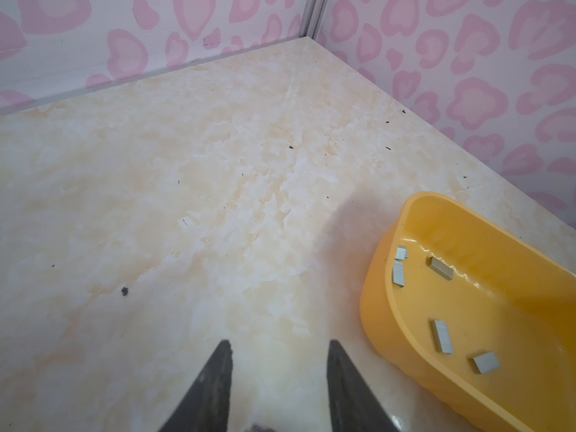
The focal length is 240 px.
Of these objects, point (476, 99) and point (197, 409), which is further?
point (476, 99)

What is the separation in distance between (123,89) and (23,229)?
203mm

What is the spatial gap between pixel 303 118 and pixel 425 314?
0.29 m

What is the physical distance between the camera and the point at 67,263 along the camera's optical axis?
19.1cm

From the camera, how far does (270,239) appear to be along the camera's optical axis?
25.3 cm

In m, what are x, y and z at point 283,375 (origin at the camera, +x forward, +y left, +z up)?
(0.193, 0.004, -0.119)

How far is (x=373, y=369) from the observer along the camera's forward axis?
213mm

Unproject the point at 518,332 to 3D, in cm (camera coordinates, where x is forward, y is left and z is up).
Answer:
(27.1, -24.8, -11.7)

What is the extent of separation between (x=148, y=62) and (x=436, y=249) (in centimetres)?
46.6

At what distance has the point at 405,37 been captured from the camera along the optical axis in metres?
0.48

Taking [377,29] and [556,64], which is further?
[377,29]

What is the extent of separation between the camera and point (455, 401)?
189 millimetres

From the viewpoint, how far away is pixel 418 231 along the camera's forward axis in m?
0.28

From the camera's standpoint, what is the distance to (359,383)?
7.1cm

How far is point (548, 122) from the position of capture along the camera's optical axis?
1.382 feet

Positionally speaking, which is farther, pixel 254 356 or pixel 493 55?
pixel 493 55

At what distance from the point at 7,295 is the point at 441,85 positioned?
66.3cm
